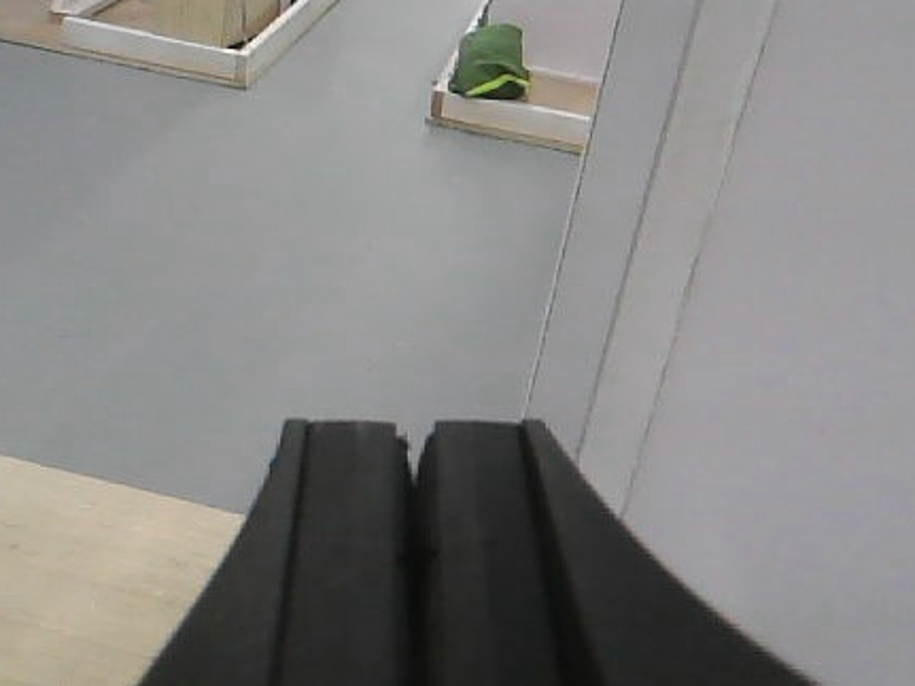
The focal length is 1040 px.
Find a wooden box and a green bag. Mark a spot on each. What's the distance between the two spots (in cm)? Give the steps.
Wooden box: at (198, 7), depth ≈ 290.9 cm
Green bag: at (491, 71), depth ≈ 280.6 cm
Gap in the image plane ≈ 82.8 cm
Depth gap = 290.9 − 280.6 = 10.3 cm
Total distance = √(gap in the image plane² + depth gap²) = √(82.8² + 10.3²) = 83.4 cm
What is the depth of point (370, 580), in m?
0.086
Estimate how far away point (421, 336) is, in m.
1.914
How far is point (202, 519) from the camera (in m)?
1.422
